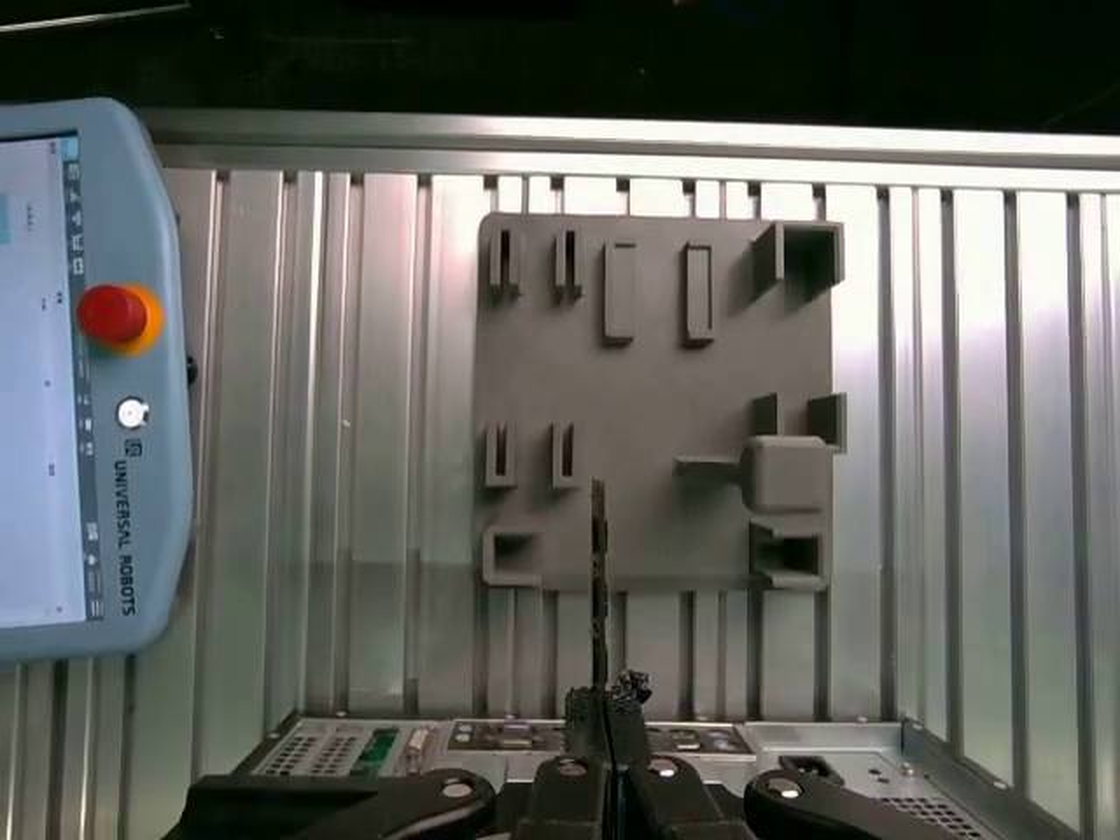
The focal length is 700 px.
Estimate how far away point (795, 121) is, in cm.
124.7
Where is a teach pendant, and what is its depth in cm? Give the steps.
Position in the image: (72, 387)
Edge pixels: (97, 98), (97, 655)
Span in the image = 655 − 98 = 557 px
Real span ≈ 29.4 cm
Depth = focal length × real span / span in the image = 700 × 29.4 / 557 = 36.9 cm
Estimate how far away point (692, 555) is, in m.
0.398
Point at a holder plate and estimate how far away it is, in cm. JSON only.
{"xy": [664, 368], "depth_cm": 40.2}
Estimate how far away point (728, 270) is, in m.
0.406
